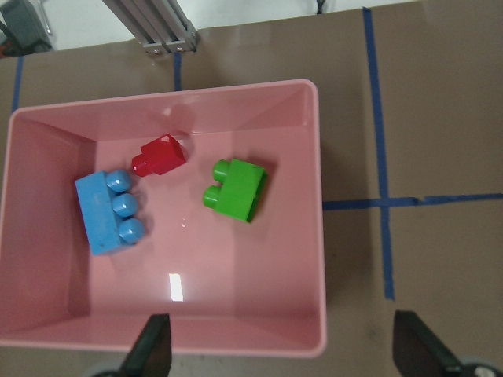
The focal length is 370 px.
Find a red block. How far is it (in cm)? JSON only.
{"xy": [161, 156], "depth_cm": 42.7}
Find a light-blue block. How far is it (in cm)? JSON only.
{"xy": [107, 207], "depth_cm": 42.6}
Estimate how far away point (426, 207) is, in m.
0.394
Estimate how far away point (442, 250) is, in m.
0.385
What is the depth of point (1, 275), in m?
0.364
